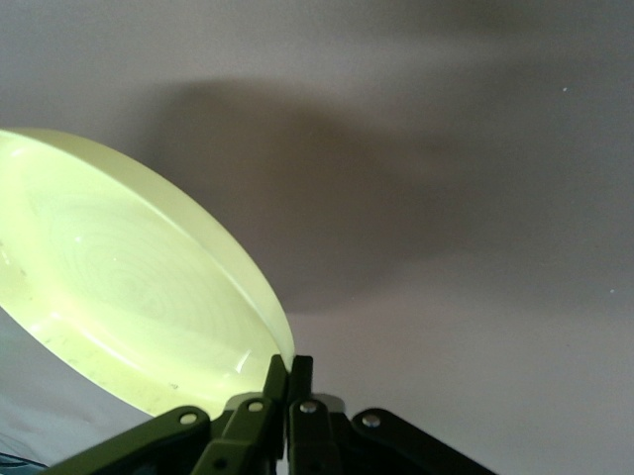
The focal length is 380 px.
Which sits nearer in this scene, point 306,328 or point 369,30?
point 369,30

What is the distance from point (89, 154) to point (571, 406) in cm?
36.7

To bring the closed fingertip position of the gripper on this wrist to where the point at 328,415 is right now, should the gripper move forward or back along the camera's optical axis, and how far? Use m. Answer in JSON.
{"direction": "back", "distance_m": 0.048}

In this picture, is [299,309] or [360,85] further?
[299,309]

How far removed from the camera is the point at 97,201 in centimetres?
15.0

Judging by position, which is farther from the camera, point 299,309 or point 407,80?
point 299,309

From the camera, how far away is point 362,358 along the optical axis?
0.336m

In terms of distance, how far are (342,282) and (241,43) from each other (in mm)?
171

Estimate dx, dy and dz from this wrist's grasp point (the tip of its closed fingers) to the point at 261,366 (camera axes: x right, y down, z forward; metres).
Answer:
(-0.017, 0.001, 0.019)

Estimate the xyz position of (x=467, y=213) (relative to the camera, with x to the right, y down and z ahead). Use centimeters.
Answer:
(8.8, -1.5, 22.8)

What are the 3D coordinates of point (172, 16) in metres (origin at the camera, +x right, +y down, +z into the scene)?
(-0.079, -0.119, 0.203)

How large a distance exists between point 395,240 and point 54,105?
24.8 cm

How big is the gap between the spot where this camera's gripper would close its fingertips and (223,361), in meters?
0.048

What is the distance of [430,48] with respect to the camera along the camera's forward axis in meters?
0.182

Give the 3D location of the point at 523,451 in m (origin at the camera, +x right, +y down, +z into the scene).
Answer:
(0.192, 0.201, 0.358)

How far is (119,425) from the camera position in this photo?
1.945 feet

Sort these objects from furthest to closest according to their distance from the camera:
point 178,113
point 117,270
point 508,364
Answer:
point 508,364, point 178,113, point 117,270

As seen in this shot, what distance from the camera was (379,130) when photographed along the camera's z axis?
0.212 m

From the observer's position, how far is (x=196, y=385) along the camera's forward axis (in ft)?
0.686

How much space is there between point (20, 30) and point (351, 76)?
0.205 m

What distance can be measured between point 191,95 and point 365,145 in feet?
0.354

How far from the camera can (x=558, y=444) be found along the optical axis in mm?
337

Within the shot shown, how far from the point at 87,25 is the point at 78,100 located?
0.171 feet

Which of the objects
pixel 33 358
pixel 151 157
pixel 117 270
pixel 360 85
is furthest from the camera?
pixel 33 358

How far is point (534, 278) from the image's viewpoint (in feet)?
0.795

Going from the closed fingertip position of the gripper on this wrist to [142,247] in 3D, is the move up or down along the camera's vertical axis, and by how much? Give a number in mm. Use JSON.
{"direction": "up", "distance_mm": 56}

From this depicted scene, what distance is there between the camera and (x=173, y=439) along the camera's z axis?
0.101m
